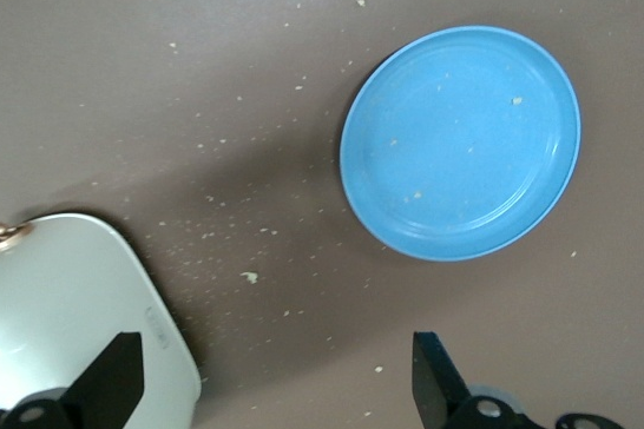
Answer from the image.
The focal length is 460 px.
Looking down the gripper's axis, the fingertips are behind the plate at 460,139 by 0.230 metres.
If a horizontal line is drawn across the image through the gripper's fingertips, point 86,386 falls below it.
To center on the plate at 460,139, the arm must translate right.
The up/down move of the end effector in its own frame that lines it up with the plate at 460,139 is 0.067 metres up.
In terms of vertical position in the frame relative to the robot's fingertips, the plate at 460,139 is further up.
